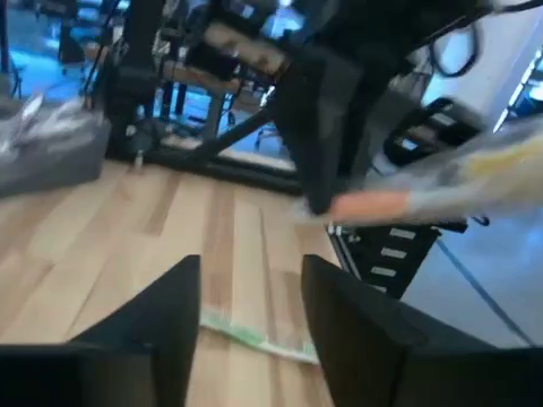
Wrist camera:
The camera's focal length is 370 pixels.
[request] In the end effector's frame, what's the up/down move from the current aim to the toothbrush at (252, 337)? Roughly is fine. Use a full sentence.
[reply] Measured in the wrist cam image, the toothbrush at (252, 337)'s vertical distance from the end effector's aim line is 16 cm down.
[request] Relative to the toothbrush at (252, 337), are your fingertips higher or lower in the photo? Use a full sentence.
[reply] The fingertips are higher in the photo.
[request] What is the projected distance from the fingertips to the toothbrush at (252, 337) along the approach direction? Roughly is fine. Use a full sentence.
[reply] The toothbrush at (252, 337) lies ahead of the gripper tips, along the gripper axis, by 17 cm.
